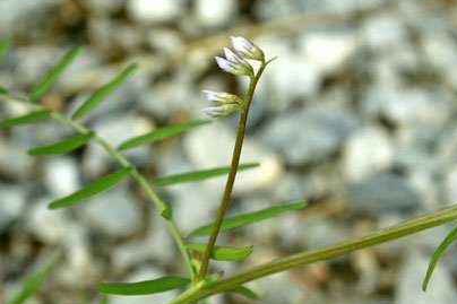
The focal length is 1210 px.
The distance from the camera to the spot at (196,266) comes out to 0.13 m.
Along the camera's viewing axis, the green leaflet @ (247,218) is 0.14 m out.
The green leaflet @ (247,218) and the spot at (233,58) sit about 0.03 m from each other.
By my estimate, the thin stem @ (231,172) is 0.12 m from the camera.
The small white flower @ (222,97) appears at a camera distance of 0.12 m.
